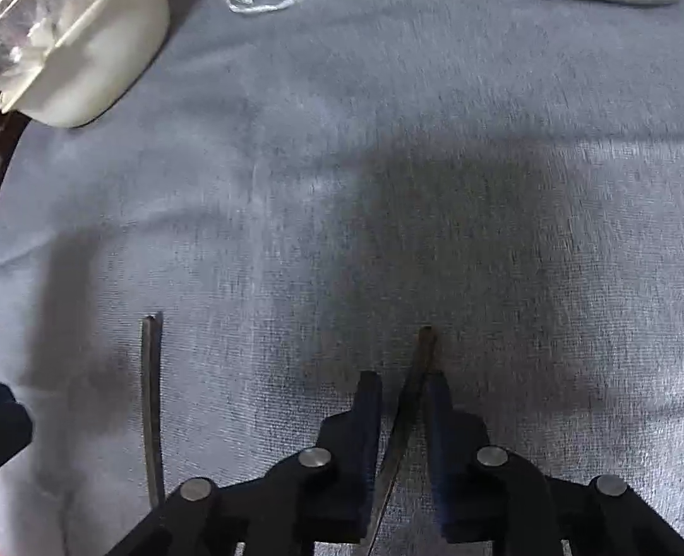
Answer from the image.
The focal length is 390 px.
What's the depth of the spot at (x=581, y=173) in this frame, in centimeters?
11.9 cm
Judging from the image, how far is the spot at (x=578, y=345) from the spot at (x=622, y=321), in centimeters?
1.8 cm
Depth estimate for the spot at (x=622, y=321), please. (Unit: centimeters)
10.1 cm
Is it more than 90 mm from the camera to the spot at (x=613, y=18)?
yep
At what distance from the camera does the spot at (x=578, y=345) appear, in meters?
0.105 m
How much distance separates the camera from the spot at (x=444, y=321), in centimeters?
12.2 cm
